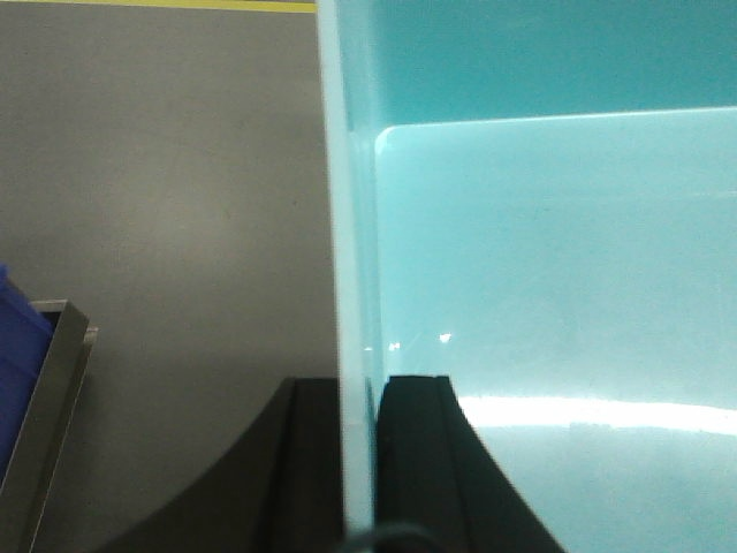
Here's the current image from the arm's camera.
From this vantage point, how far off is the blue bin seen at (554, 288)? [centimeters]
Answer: 19.9 centimeters
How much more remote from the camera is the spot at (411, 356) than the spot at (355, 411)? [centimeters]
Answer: 11.1 centimeters
